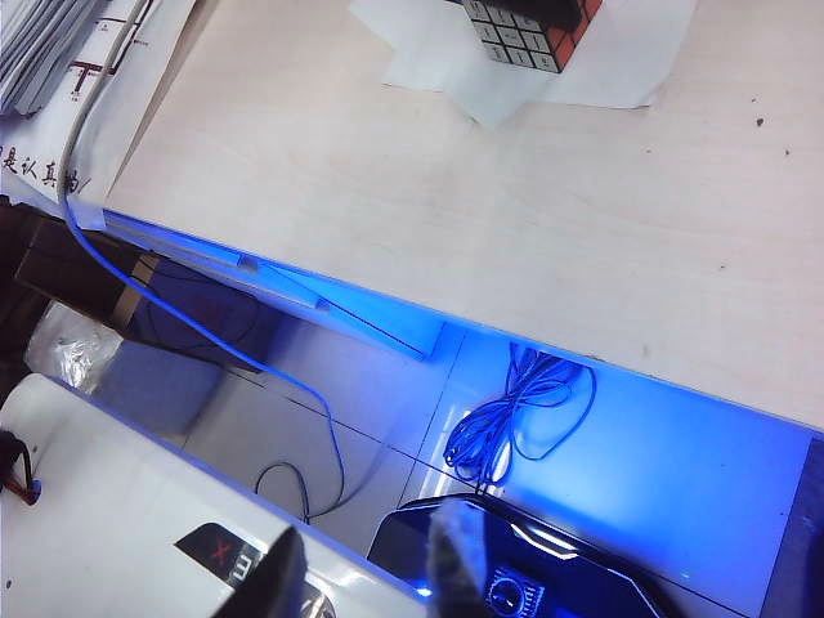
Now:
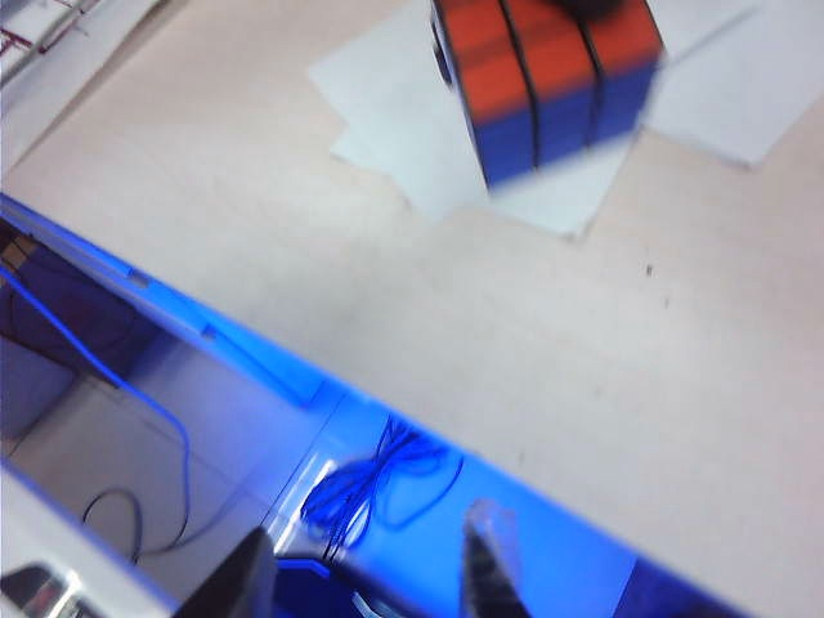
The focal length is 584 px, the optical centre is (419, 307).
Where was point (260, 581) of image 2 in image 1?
on the gripper
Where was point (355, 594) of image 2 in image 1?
[513, 526]
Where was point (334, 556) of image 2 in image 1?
[484, 494]
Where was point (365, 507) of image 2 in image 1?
[505, 444]
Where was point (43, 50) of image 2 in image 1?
[112, 70]
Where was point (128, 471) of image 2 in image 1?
[284, 445]
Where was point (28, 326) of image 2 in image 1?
[171, 332]
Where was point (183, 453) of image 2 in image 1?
[327, 421]
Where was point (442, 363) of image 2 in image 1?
[542, 275]
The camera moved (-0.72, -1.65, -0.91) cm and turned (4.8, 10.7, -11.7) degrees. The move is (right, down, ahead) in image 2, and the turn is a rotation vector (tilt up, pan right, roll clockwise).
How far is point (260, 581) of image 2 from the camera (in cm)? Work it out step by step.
Match in image 1: it moves with the camera, so can't triangulate
Depth by eye ≈ 8.6 cm
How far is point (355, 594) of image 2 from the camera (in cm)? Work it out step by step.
Match in image 1: (513, 526)
Lens distortion: small
Corrected for the turn = (513, 526) rotated by (-4.8, -10.7, 11.7) degrees = (352, 586)
Shift in y = 586 - 594 = -8 px, too small to triangulate
Depth by eye ≈ 99.6 cm
